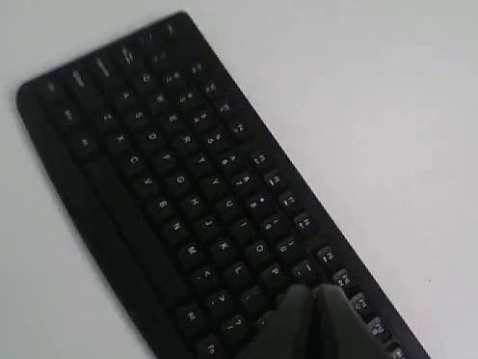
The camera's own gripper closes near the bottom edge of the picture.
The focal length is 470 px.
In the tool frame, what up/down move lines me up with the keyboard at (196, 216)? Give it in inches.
1.6 in down.

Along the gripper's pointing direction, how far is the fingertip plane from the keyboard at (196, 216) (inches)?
7.9 in.

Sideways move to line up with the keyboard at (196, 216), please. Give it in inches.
2.9 in left.

